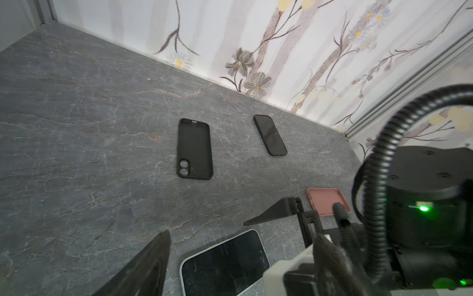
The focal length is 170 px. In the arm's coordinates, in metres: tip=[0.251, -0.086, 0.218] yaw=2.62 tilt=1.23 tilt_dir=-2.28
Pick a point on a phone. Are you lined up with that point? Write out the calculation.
Phone: at (273, 142)
Spot straight below the gripper: (171, 279)
Error right in the picture ≈ 0.220 m
Error up in the picture ≈ 0.323 m
Picture right, in the arm's axes = (cos(yaw), sin(yaw)) = (cos(2.62), sin(2.62)) = (-0.867, 0.498)
Picture up, in the arm's axes = (-sin(yaw), cos(yaw)) = (-0.498, -0.867)
Move = error right × picture right + error up × picture up = 0.220 × (-0.867, 0.498) + 0.323 × (-0.498, -0.867) = (-0.352, -0.170) m
Target = tip + move = (0.251, -0.086) + (-0.352, -0.170) = (-0.101, -0.256) m
Distance to move = √((-0.352)² + (-0.170)²) = 0.391 m
Lined up (within 0.02 m)? 0.391 ≥ 0.02, so no
